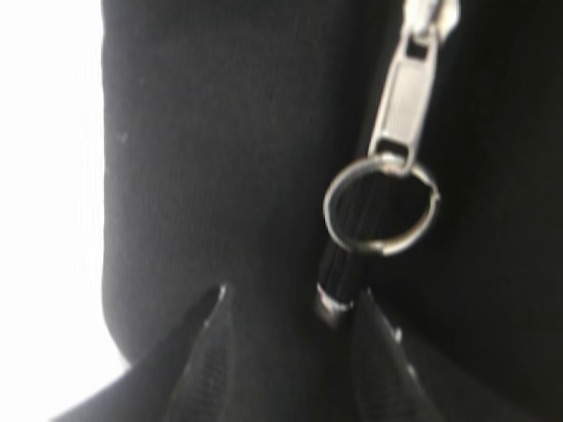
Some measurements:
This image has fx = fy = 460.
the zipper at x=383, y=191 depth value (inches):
4.0
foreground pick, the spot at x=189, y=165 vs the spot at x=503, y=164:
spot at x=503, y=164
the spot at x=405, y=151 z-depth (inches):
3.8
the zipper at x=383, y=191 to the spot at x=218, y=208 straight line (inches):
1.7
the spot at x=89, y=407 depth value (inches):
2.7
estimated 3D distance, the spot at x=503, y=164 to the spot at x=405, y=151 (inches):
0.8
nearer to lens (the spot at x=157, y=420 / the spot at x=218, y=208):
spot at x=157, y=420
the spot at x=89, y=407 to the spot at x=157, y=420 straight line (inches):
0.5
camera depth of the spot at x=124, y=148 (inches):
4.8
